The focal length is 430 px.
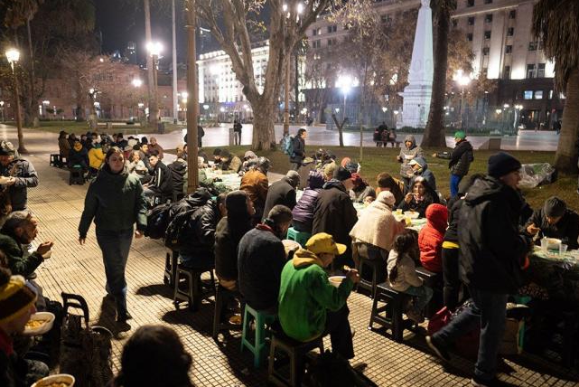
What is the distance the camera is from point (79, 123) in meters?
57.3

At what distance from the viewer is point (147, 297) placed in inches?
240

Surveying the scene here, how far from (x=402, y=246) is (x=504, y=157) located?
1529 millimetres

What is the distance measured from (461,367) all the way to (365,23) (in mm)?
20130

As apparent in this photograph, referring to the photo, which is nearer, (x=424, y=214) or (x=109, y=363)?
(x=109, y=363)

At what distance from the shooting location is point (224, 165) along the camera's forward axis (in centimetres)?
1322

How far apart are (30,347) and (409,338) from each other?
3973 mm

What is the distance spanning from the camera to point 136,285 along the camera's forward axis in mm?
6521

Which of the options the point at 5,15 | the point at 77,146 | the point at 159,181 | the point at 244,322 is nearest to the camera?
the point at 244,322

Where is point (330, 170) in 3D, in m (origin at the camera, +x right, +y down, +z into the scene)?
(0.84, -0.48, 8.80)

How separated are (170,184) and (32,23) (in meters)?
54.9

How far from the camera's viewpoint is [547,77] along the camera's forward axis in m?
61.2

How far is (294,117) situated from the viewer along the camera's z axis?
78212 millimetres

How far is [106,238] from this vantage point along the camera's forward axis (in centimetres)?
514

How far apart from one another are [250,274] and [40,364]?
6.03ft

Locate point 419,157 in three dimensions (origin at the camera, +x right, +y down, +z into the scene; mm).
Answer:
(2833, -777, 9266)

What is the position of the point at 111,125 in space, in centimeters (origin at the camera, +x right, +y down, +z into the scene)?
(-2238, -858, 5404)

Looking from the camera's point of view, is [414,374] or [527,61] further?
[527,61]

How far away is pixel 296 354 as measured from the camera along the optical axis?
3645mm

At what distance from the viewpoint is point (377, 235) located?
18.0ft

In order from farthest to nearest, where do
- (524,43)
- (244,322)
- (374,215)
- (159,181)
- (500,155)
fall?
(524,43), (159,181), (374,215), (244,322), (500,155)

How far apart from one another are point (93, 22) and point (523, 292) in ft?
194

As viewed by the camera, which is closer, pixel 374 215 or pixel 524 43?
pixel 374 215
